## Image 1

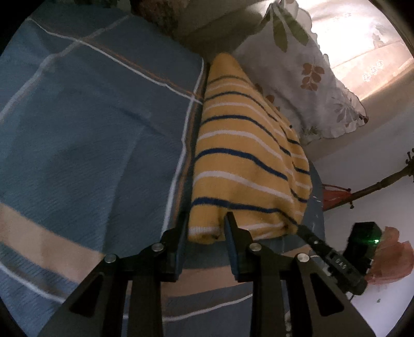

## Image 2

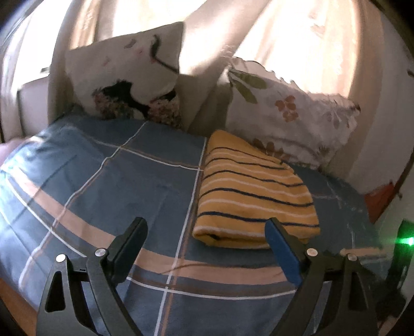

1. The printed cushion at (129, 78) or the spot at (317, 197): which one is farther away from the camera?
The spot at (317, 197), it's more distant.
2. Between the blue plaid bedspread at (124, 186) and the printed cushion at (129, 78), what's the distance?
Just about 0.263 meters.
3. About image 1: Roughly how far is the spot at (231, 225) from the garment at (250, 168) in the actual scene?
Approximately 0.059 meters.
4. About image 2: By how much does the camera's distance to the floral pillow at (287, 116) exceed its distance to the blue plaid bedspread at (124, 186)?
About 0.145 meters.
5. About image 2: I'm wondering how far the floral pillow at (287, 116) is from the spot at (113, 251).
They're about 0.465 meters apart.
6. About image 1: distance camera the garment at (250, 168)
It's 0.140 meters away.
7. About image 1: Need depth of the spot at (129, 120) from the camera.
0.124 meters, roughly.
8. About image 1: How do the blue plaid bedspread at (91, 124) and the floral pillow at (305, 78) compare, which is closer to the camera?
the blue plaid bedspread
